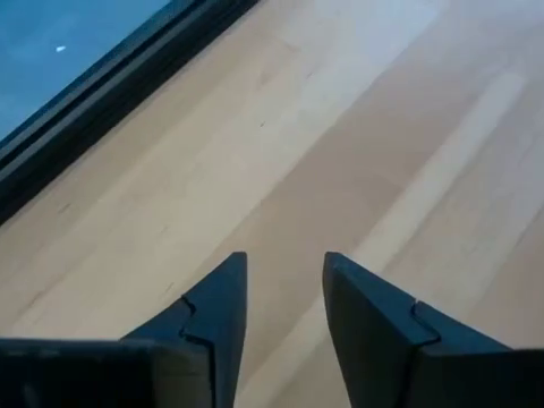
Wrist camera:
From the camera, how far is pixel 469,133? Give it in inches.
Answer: 7.1 in
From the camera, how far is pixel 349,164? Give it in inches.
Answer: 7.0 in
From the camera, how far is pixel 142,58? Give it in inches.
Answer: 8.1 in
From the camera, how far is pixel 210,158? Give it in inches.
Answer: 7.3 in
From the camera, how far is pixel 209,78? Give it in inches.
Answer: 8.4 in
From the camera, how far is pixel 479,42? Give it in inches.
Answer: 8.2 in
